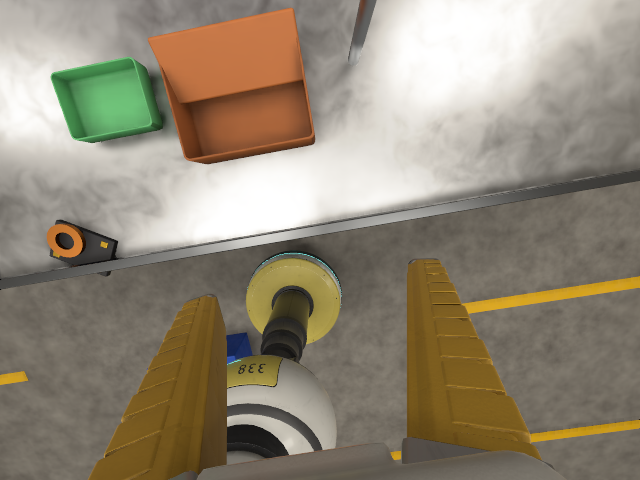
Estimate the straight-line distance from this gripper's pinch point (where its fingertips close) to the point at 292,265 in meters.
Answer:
0.978

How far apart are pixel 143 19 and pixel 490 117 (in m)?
0.641

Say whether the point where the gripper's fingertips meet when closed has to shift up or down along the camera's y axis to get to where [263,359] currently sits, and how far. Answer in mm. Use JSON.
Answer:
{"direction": "down", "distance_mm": 227}

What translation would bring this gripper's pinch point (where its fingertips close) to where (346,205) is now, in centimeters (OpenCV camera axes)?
(5.6, -10.5, 33.3)

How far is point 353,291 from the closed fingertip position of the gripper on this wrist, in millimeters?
1320

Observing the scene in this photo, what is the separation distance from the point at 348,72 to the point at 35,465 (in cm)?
302.9

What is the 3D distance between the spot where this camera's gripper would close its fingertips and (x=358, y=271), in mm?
1281

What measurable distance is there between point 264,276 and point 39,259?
0.714 m

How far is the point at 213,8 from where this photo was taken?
42.9 centimetres

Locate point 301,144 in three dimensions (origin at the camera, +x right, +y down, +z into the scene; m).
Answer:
(-0.033, -0.170, 0.444)

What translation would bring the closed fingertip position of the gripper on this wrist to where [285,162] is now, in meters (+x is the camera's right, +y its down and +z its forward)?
(-0.063, -0.186, 0.317)

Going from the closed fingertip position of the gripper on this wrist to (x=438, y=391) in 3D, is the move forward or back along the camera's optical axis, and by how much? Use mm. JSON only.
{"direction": "back", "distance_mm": 102}

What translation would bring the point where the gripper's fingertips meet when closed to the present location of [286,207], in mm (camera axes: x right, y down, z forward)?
(-64, -102, 335)

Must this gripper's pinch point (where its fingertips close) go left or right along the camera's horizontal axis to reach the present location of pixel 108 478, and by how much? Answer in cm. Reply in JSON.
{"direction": "left", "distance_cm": 4.3}

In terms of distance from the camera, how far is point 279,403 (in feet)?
1.574

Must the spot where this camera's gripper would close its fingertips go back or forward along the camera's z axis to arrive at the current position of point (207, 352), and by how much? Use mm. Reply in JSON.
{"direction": "back", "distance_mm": 64}

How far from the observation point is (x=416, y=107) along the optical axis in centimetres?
45.9

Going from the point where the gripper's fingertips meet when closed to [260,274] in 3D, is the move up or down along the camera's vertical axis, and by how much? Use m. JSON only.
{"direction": "down", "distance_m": 0.122}

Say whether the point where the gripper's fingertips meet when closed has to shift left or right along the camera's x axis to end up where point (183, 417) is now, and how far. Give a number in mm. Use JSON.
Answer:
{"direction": "left", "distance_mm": 34}

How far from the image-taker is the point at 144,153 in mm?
480
